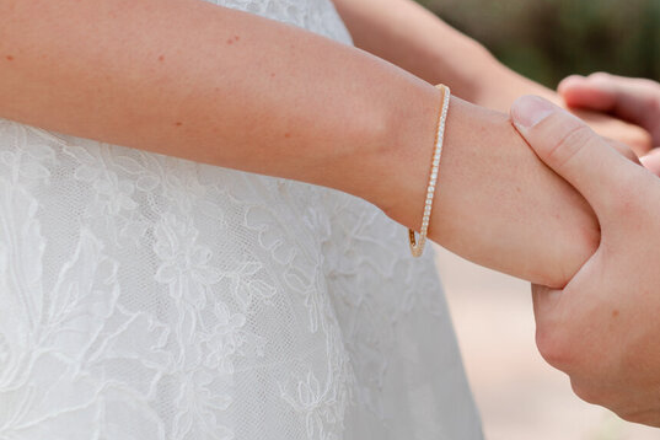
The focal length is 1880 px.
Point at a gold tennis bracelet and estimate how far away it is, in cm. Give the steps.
Location: (433, 180)
Edge pixels: (416, 257), (445, 85)
Size in the image = sqrt((445 - 416)^2 + (257 - 85)^2) = 174 px
True size ≈ 6.2 cm
Distance = focal length * true size / size in the image = 1880 * 6.2 / 174 = 67.0 cm
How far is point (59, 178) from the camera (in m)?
0.637
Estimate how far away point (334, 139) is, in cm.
63.9
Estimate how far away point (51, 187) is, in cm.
63.5
